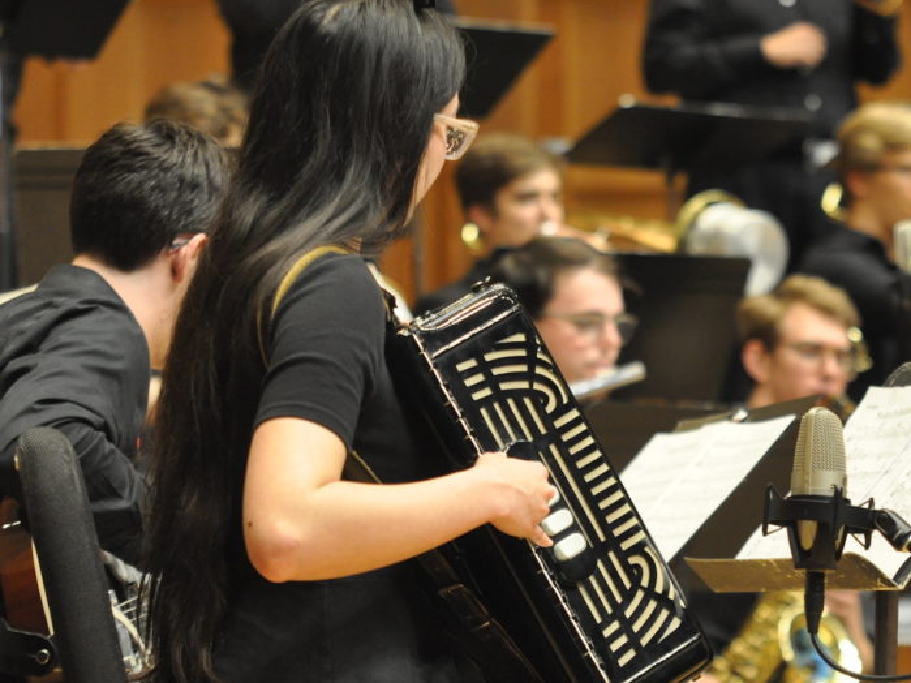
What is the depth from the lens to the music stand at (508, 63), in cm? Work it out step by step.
Opposite edges: (482, 21), (482, 120)
Real size parallel to the image plane: about 27.5 cm
Size in pixels = 120 - 21 = 99 px
Focal length: about 3360 px
Distance = focal length * real size / size in pixels = 3360 * 27.5 / 99 = 933.3 cm
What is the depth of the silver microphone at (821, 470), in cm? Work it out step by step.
Opposite edges: (825, 407), (807, 550)
Real size parallel to the image plane: about 17.3 cm
Size in pixels = sqrt((825 - 807)^2 + (550 - 407)^2) = 144 px
Distance = focal length * real size / size in pixels = 3360 * 17.3 / 144 = 403.7 cm
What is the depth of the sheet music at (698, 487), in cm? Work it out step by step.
Opposite edges: (793, 415), (663, 559)
Real size parallel to the image plane: about 29.7 cm
Size in pixels = sqrt((793 - 663)^2 + (559 - 415)^2) = 194 px
Distance = focal length * real size / size in pixels = 3360 * 29.7 / 194 = 514.4 cm
